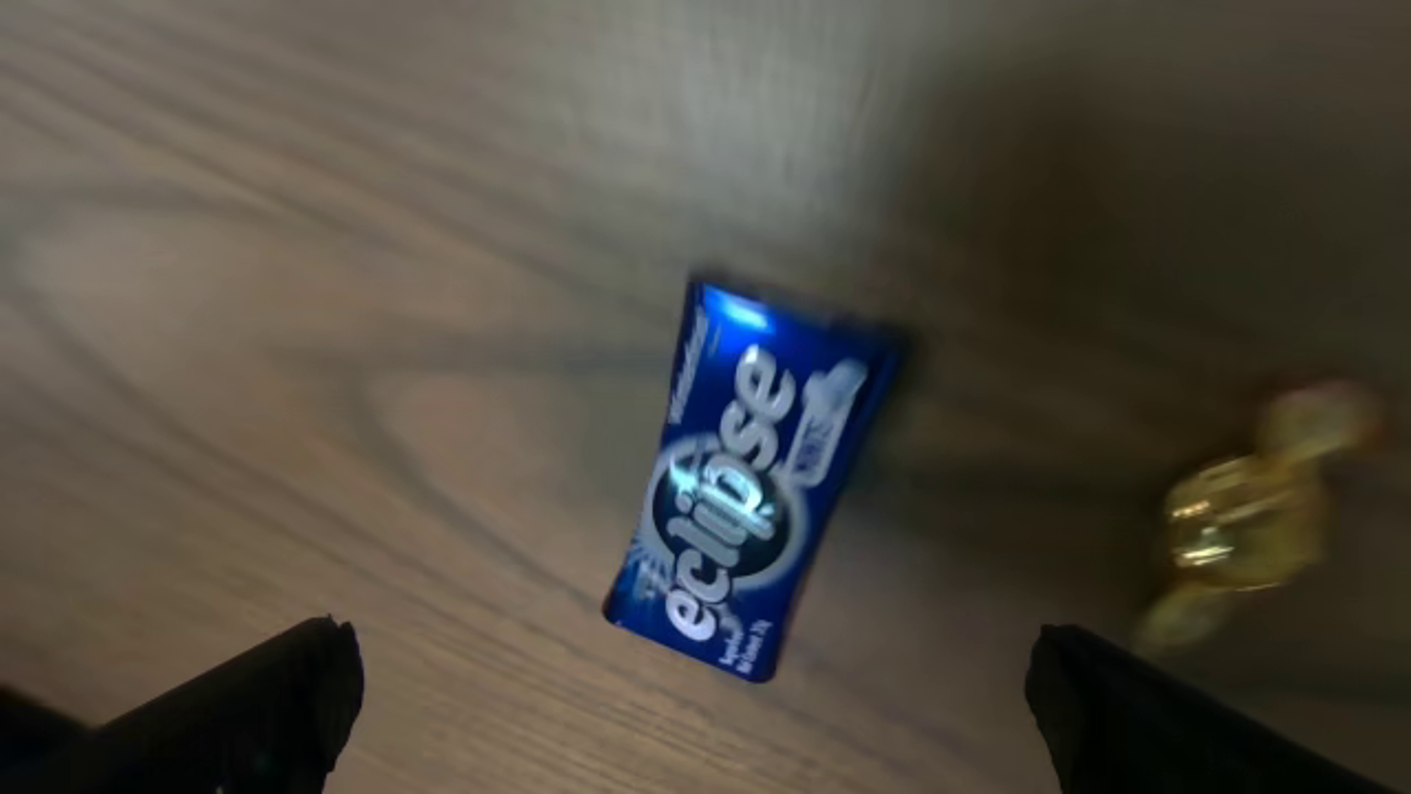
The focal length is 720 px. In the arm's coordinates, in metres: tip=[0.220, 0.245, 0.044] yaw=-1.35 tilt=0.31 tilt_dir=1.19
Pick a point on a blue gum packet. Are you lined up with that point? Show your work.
Blue gum packet: at (755, 506)
Going straight down, the gripper lands at: (755, 512)
Gap right in the image ≈ -0.001 m
Gap up in the image ≈ 0.001 m
Image right, in the arm's axes = (cos(yaw), sin(yaw)) = (cos(-1.35), sin(-1.35)) = (0.219, -0.976)
Image up, in the arm's axes = (-sin(yaw), cos(yaw)) = (0.976, 0.219)
Move = gap right × image right + gap up × image up = -0.001 × (0.219, -0.976) + 0.001 × (0.976, 0.219) = (0.001, 0.001) m
New position = tip + move = (0.220, 0.245) + (0.001, 0.001) = (0.221, 0.246) m
Distance to move = √(0.001² + 0.001²) = 0.001 m
Lined up (within 0.02 m)? 0.001 < 0.02, so yes
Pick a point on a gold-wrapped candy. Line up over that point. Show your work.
Gold-wrapped candy: at (1240, 506)
Going straight down, the gripper lands at: (755, 512)
Gap right in the image ≈ 0.081 m
Gap up in the image ≈ 0.006 m
Image right, in the arm's axes = (cos(yaw), sin(yaw)) = (cos(-1.35), sin(-1.35)) = (0.219, -0.976)
Image up, in the arm's axes = (-sin(yaw), cos(yaw)) = (0.976, 0.219)
Move = gap right × image right + gap up × image up = 0.081 × (0.219, -0.976) + 0.006 × (0.976, 0.219) = (0.024, -0.078) m
New position = tip + move = (0.220, 0.245) + (0.024, -0.078) = (0.244, 0.167) m
Distance to move = √(0.024² + (-0.078)²) = 0.082 m
Lined up before the move (within 0.02 m)? 0.082 ≥ 0.02, so no
